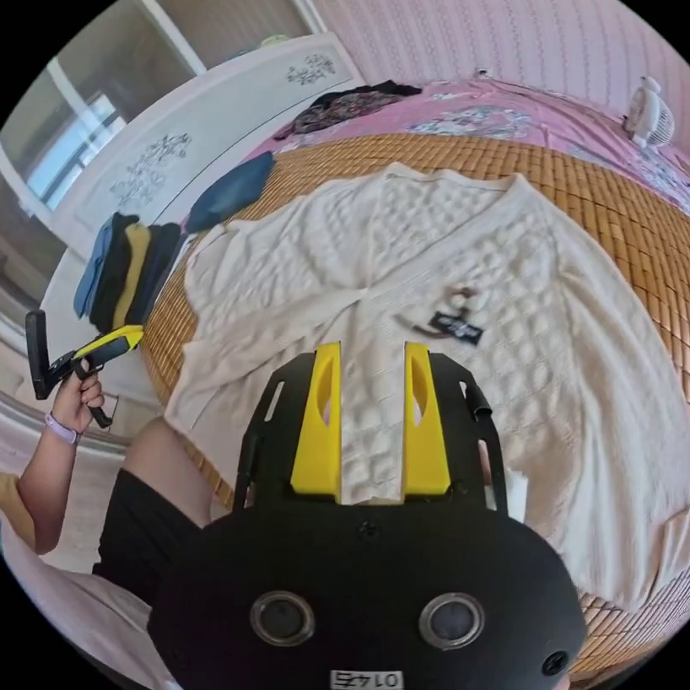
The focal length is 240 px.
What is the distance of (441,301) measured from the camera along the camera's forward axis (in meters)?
0.245

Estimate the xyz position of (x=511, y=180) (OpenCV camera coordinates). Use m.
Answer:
(0.270, -0.277, 0.274)

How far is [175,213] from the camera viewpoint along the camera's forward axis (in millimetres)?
838

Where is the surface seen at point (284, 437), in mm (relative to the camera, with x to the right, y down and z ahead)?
(-20, 30, 73)

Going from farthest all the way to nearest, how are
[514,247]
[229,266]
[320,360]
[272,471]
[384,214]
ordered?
[229,266], [384,214], [514,247], [320,360], [272,471]

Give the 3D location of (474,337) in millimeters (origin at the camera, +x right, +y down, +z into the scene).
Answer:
(129, -7, 215)

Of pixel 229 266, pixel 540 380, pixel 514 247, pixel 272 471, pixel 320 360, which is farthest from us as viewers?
pixel 229 266

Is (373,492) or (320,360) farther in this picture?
(373,492)

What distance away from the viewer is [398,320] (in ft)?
0.829

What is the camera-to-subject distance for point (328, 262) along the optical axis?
13.00 inches

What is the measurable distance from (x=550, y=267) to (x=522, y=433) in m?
0.199

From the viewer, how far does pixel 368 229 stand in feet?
1.111

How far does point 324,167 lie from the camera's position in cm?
52.8

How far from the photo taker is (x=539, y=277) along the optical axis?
0.209 metres

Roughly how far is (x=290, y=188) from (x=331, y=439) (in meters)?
0.646

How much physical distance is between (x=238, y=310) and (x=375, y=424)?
0.924ft

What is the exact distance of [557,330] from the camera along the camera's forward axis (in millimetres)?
179

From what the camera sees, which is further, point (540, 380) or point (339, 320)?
point (339, 320)

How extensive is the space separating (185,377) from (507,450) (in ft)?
1.463

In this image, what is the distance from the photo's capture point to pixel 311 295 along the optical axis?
1.027ft

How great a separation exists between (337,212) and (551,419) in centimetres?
42.2

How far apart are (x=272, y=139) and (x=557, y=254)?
135.9cm
